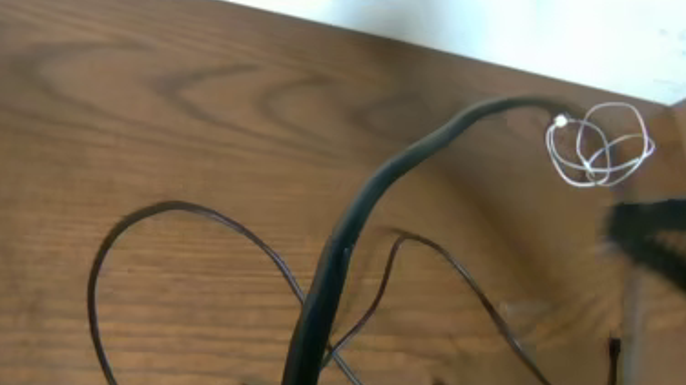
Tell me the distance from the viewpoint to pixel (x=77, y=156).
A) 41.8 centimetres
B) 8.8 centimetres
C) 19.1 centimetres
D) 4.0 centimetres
A
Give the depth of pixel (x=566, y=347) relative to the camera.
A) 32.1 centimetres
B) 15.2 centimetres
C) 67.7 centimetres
C
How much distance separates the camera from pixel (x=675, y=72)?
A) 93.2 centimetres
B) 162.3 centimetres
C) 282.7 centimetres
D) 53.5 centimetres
A
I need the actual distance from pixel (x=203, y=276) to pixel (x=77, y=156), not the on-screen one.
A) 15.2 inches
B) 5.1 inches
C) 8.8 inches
B
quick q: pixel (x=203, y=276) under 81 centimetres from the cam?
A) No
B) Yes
B
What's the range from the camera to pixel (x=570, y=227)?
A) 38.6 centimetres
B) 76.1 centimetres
B
